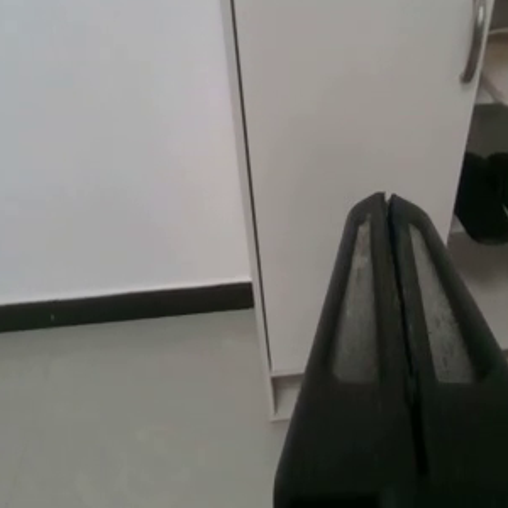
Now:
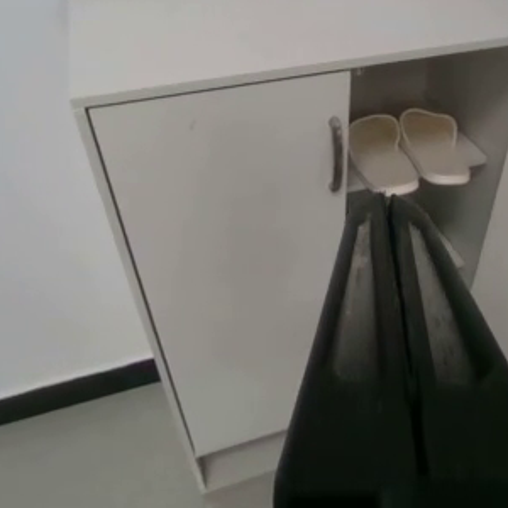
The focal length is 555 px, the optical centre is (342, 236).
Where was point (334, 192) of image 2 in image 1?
[464, 84]
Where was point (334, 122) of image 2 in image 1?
out of view
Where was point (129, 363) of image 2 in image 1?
[226, 283]
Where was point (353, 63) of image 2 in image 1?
out of view
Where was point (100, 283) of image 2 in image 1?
[204, 193]
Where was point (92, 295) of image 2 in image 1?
[194, 204]
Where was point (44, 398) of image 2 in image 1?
[136, 305]
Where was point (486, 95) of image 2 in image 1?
out of view
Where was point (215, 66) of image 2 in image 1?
out of view
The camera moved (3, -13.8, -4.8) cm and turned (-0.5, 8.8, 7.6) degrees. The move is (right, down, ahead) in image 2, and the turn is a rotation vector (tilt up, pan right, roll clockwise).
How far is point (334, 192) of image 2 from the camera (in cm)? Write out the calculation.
Same point in image 1: (464, 84)
Lens distortion: small
With the camera's turn undone = (464, 84) rotated by (0.5, -8.8, -7.6) degrees = (356, 73)
Shift in y = 73 - 192 = -119 px
Pixels from centre = 73 - 236 = -163 px
Depth = (focal length · move down - pixels from centre · move ahead) / shift = (555 · (-13.8) - (-163) · (-4.8)) / (-119) = (-7659 - 782.4) / (-119) = -8441.4 / (-119) = 70.9 cm
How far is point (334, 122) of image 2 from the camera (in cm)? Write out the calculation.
Same point in image 1: out of view, so can't triangulate
Depth by eye ≈ 63.8 cm
